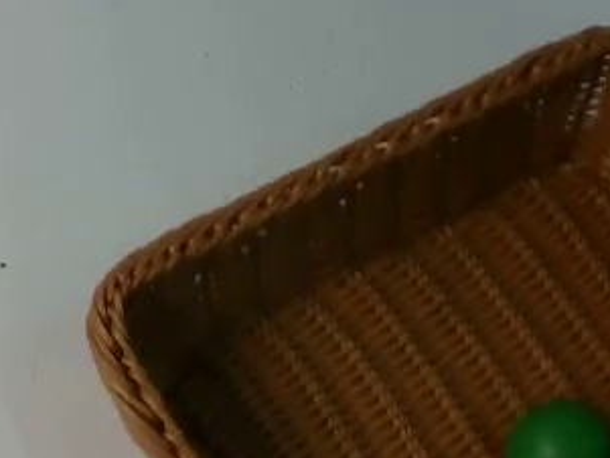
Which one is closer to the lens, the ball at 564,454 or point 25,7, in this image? The ball at 564,454.
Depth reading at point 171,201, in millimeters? Around 546 mm.
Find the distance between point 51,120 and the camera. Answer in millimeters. Around 556 mm.
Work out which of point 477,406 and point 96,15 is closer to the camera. Point 477,406.
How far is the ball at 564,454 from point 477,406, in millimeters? Around 47 mm.
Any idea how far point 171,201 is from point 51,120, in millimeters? Around 67 mm.
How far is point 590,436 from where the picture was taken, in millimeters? Around 478 mm.
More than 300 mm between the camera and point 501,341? Yes.
